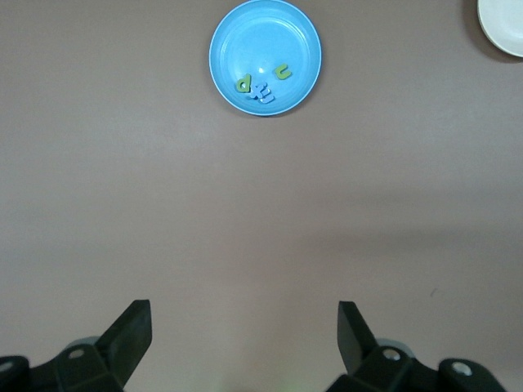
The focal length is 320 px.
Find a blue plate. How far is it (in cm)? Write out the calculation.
Position in the image: (253, 40)
Edges: (208, 58), (322, 58)
Apparent size = 322 − 208 = 114 px
Real size ≈ 20.1 cm
Depth = focal length × real size / apparent size = 320 × 20.1 / 114 = 56.4 cm
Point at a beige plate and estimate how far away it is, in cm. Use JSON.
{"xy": [502, 25], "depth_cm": 54.7}
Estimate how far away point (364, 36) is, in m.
0.569
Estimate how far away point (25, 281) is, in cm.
66.3
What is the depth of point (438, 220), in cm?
60.8
